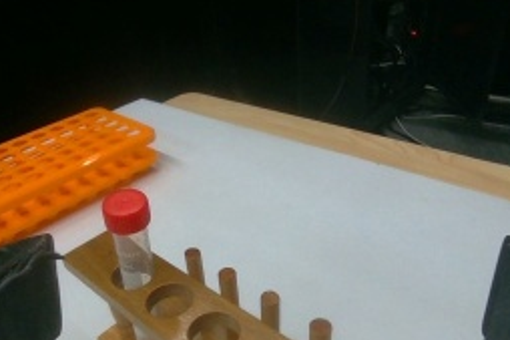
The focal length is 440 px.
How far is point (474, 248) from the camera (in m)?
0.332
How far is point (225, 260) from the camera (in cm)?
35.4
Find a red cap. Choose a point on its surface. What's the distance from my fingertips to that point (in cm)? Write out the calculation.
Where the fingertips would meet: at (260, 252), depth ~ 11.2 cm
Red cap: at (125, 202), depth ~ 19.3 cm
Ahead = object depth - fingertip depth = 19.3 - 11.2 = 8.1 cm
Right of the fingertips ~ -5.3 cm
Down from the fingertips ~ -1.7 cm
Straight-line distance = sqrt(ahead**2 + right**2 + down**2) = sqrt(8.1**2 + (-5.3)**2 + (-1.7)**2) = 9.8 cm
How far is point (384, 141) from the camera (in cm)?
52.6
